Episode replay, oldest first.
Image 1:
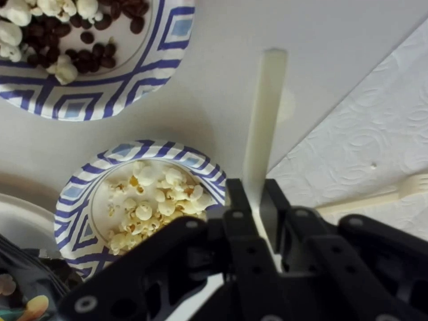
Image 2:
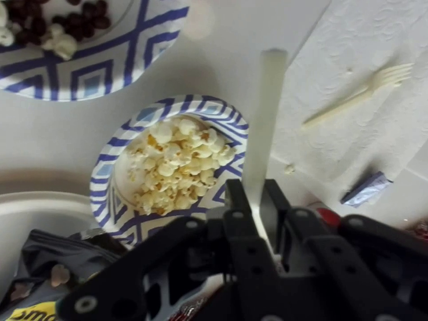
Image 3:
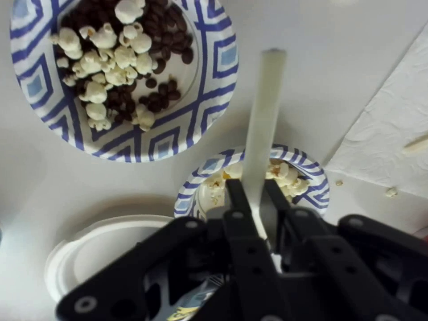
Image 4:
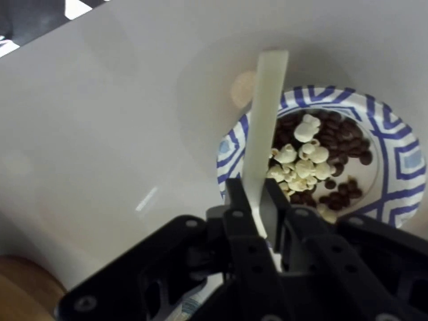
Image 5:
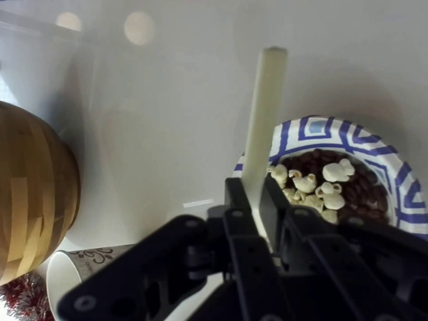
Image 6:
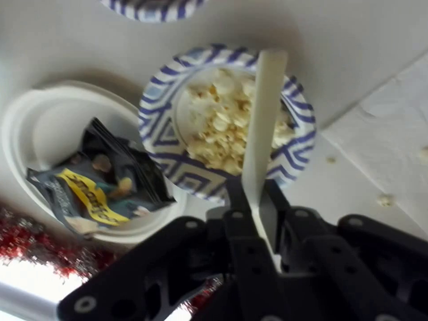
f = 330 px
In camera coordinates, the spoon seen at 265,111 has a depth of 0.151 meters.
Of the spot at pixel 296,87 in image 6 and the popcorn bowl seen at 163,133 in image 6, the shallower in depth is the spot at pixel 296,87 in image 6.
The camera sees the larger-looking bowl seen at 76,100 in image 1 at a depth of 0.214 meters.
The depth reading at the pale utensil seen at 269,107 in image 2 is 0.148 meters.
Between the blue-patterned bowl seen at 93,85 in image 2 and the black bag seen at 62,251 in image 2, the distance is 0.133 meters.
